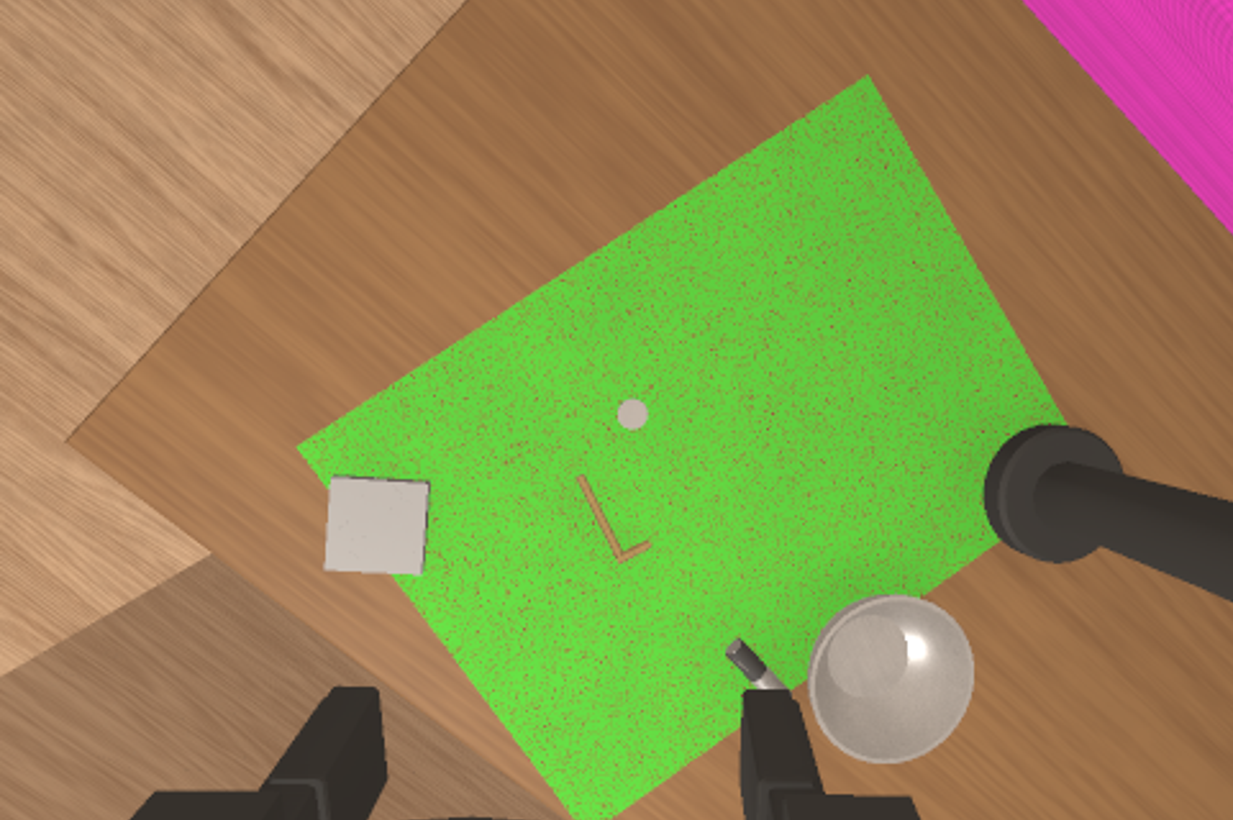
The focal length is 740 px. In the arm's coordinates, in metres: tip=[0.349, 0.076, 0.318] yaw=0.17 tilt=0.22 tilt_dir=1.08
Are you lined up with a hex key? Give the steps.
Hex key: at (606, 526)
Where the gripper would land: (558, 480)
Offset right in the image ≈ 0.029 m
Offset up in the image ≈ -0.027 m
Image right, in the arm's axes = (cos(yaw), sin(yaw)) = (cos(0.17), sin(0.17)) = (0.986, 0.169)
Image up, in the arm's axes = (-sin(yaw), cos(yaw)) = (-0.169, 0.986)
Move = offset right * image right + offset up * image up = 0.029 * (0.986, 0.169) + (-0.027) * (-0.169, 0.986) = (0.033, -0.022) m
New position = tip + move = (0.349, 0.076) + (0.033, -0.022) = (0.382, 0.054) m
Distance to move = sqrt(0.033^2 + (-0.022)^2) = 0.040 m
Lined up (within 0.02 m)? 0.040 >= 0.02, so no
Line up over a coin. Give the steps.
Coin: at (631, 413)
Where the gripper would land: (558, 480)
Offset right in the image ≈ 0.045 m
Offset up in the image ≈ 0.041 m
Image right, in the arm's axes = (cos(yaw), sin(yaw)) = (cos(0.17), sin(0.17)) = (0.986, 0.169)
Image up, in the arm's axes = (-sin(yaw), cos(yaw)) = (-0.169, 0.986)
Move = offset right * image right + offset up * image up = 0.045 * (0.986, 0.169) + 0.041 * (-0.169, 0.986) = (0.037, 0.048) m
New position = tip + move = (0.349, 0.076) + (0.037, 0.048) = (0.386, 0.124) m
Distance to move = sqrt(0.037^2 + 0.048^2) = 0.061 m
Lined up already (within 0.02 m)? 0.061 >= 0.02, so no
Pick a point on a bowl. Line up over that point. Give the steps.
Bowl: at (890, 677)
Where the gripper would land: (558, 480)
Offset right in the image ≈ 0.215 m
Offset up in the image ≈ -0.134 m
Image right, in the arm's axes = (cos(yaw), sin(yaw)) = (cos(0.17), sin(0.17)) = (0.986, 0.169)
Image up, in the arm's axes = (-sin(yaw), cos(yaw)) = (-0.169, 0.986)
Move = offset right * image right + offset up * image up = 0.215 * (0.986, 0.169) + (-0.134) * (-0.169, 0.986) = (0.235, -0.096) m
New position = tip + move = (0.349, 0.076) + (0.235, -0.096) = (0.584, -0.020) m
Distance to move = sqrt(0.235^2 + (-0.096)^2) = 0.254 m
Lined up already (within 0.02 m)? 0.254 >= 0.02, so no
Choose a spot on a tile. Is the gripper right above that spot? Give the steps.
Tile: at (378, 524)
Where the gripper would land: (558, 480)
Offset right in the image ≈ -0.104 m
Offset up in the image ≈ -0.021 m
Image right, in the arm's axes = (cos(yaw), sin(yaw)) = (cos(0.17), sin(0.17)) = (0.986, 0.169)
Image up, in the arm's axes = (-sin(yaw), cos(yaw)) = (-0.169, 0.986)
Move = offset right * image right + offset up * image up = -0.104 * (0.986, 0.169) + (-0.021) * (-0.169, 0.986) = (-0.099, -0.038) m
New position = tip + move = (0.349, 0.076) + (-0.099, -0.038) = (0.250, 0.038) m
Distance to move = sqrt((-0.099)^2 + (-0.038)^2) = 0.106 m
Lined up (within 0.02 m)? 0.106 >= 0.02, so no
